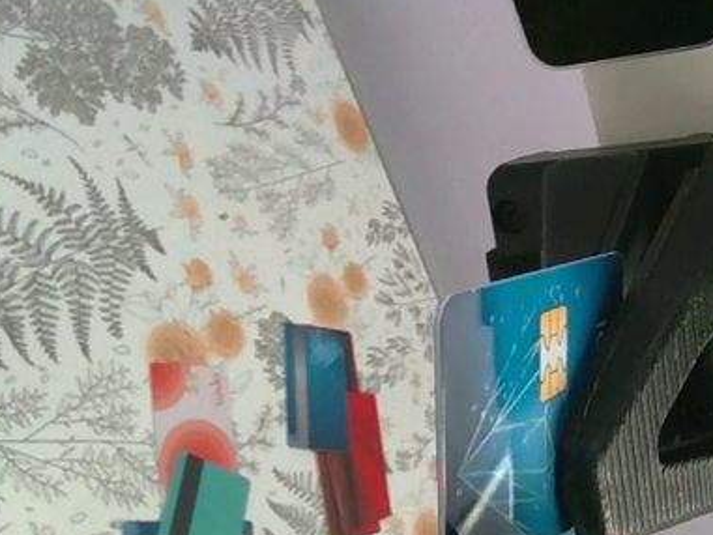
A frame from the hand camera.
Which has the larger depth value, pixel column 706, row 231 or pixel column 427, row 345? pixel column 427, row 345
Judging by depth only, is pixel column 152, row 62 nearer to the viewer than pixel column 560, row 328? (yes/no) no
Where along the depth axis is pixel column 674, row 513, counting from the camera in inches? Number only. 4.2
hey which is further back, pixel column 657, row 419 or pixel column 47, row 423 pixel column 47, row 423
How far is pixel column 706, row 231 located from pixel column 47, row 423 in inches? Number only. 14.3
